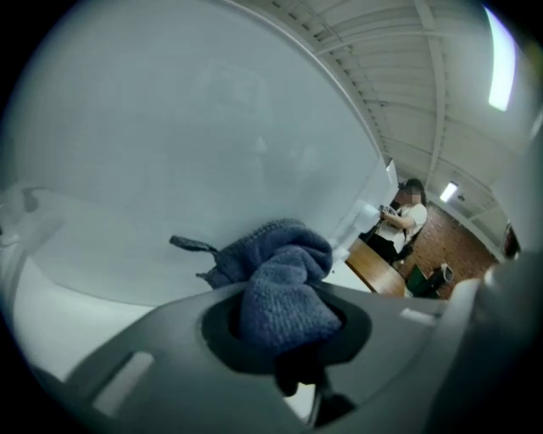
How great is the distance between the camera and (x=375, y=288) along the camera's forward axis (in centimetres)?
38.6

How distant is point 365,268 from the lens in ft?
1.703

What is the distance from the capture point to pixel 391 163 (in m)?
1.179

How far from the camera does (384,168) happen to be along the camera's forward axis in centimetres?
14.2

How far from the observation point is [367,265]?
559 mm
